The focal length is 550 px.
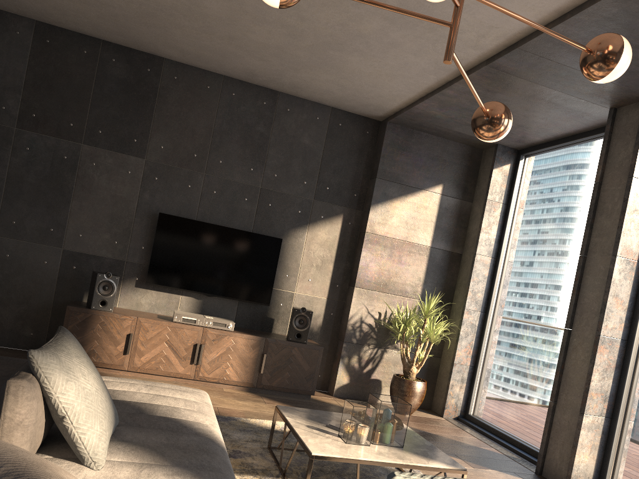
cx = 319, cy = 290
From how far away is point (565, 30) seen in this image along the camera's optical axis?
11.1ft

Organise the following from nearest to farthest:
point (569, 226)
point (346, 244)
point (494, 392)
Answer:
point (569, 226) < point (494, 392) < point (346, 244)

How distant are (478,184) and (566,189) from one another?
3.85ft

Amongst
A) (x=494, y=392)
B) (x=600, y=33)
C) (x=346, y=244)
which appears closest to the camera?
(x=600, y=33)

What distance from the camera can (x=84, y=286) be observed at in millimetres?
5365

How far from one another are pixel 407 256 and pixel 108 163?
322 cm

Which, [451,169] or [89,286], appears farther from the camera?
[451,169]

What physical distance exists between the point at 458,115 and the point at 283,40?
1831 millimetres

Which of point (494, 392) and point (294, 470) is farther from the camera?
point (494, 392)

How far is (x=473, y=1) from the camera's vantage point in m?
3.37

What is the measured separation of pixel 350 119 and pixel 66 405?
476 cm

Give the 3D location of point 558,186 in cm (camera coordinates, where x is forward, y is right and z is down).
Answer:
(530, 230, -100)

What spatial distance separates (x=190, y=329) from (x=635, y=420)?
3.74 m

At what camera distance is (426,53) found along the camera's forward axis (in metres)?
4.20

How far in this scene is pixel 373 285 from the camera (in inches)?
235

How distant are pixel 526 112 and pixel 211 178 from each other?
3.06 m

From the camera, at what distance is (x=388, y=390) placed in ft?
20.1

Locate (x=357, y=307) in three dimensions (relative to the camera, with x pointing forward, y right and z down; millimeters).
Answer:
(5948, 407, 185)

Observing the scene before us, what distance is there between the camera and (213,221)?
223 inches

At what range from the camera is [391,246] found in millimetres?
6004

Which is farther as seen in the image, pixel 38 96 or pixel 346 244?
pixel 346 244

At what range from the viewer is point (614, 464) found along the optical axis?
4.12 m

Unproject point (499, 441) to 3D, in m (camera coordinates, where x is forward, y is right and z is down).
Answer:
(5.26, 1.72, 1.45)
